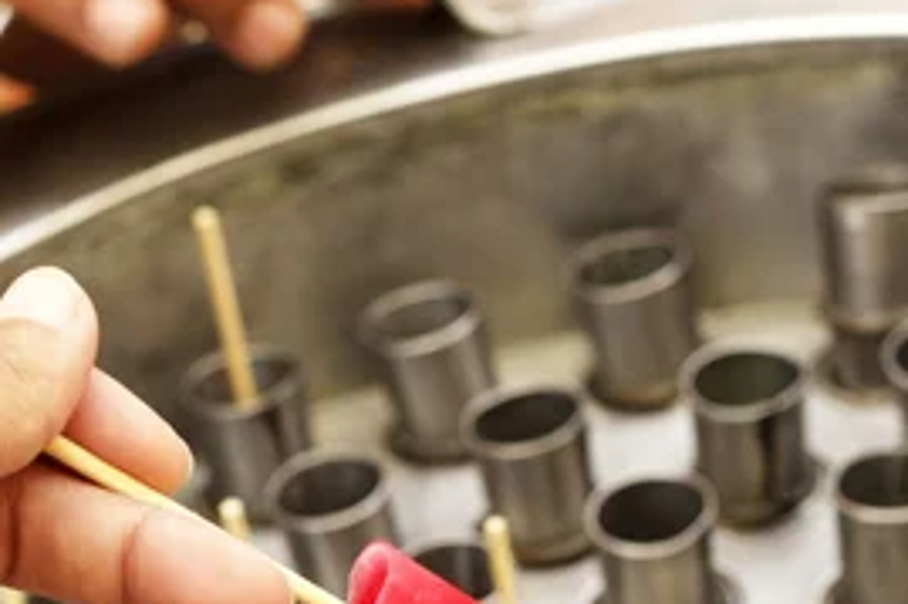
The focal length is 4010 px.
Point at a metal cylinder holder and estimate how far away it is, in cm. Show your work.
Location: (875, 261)
Edge pixels: (852, 386), (896, 163)
Apparent span = √((896 - 852)² + (386 - 163)²) = 227 px
True span ≈ 5.6 cm
Depth = focal length × true span / apparent span = 4010 × 5.6 / 227 = 98.9 cm
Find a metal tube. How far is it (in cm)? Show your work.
Location: (430, 366)
Edge pixels: (423, 281), (437, 463)
Apparent span = √((437 - 423)² + (463 - 281)²) = 183 px
True span ≈ 4.5 cm
Depth = focal length × true span / apparent span = 4010 × 4.5 / 183 = 98.6 cm
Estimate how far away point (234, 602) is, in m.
0.715
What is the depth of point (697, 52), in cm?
96.8
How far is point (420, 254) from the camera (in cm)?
100.2
